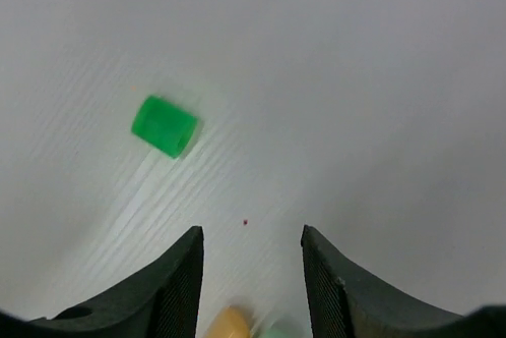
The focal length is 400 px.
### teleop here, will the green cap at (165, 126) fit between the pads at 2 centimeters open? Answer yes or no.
No

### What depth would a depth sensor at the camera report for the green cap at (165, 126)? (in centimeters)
22.5 centimeters

